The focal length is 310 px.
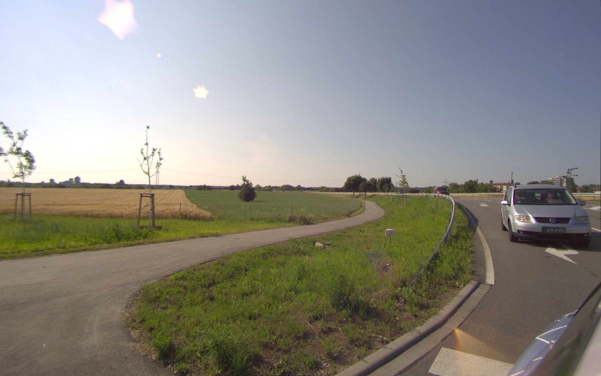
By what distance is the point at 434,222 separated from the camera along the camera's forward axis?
1259 cm

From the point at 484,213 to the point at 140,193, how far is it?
18384mm

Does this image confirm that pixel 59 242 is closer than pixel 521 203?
No

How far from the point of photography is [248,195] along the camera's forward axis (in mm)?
78915

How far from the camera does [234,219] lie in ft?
70.6

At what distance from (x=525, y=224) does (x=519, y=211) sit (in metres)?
0.42

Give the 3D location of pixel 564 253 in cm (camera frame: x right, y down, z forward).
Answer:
(621, 153, 720)

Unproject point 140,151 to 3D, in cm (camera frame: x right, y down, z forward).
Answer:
(-779, -159, 1553)

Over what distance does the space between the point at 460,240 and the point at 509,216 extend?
2.93m

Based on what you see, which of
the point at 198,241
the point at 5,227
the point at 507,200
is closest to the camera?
the point at 507,200

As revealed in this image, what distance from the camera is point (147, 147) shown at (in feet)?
52.5

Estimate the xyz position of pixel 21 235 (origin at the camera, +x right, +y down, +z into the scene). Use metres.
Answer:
(-9.89, 1.77, 11.16)

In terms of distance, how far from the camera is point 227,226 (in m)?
17.2

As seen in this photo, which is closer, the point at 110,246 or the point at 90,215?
the point at 110,246

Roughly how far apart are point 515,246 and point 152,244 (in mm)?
10812

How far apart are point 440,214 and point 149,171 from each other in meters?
15.4

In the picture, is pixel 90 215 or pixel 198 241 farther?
pixel 90 215

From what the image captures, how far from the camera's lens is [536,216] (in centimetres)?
824

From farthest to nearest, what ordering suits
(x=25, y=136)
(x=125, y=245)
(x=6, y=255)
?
(x=25, y=136) > (x=125, y=245) > (x=6, y=255)

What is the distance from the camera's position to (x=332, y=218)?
2746cm

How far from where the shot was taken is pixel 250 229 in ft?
52.2

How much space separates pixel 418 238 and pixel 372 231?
313 inches

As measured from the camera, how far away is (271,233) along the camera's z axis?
14.0 m
